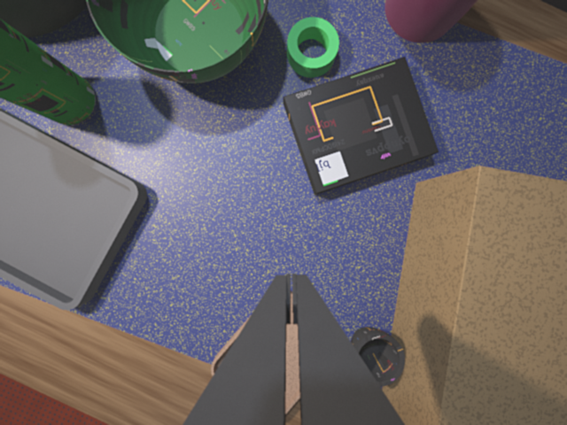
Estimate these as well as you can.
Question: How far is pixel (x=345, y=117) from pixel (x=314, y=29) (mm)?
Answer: 95 millimeters

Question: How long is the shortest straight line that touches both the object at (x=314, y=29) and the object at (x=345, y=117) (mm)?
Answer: 16 millimeters

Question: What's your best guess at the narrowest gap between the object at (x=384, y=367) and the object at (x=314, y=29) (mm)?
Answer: 258 millimeters

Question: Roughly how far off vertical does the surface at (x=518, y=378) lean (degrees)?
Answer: 90 deg

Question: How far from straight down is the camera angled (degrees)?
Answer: 1 deg

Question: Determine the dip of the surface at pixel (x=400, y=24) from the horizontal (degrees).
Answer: 86 deg

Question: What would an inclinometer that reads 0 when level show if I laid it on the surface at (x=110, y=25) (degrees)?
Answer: 74 deg

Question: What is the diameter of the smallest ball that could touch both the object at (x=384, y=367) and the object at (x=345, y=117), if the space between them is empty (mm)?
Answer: 137 millimeters

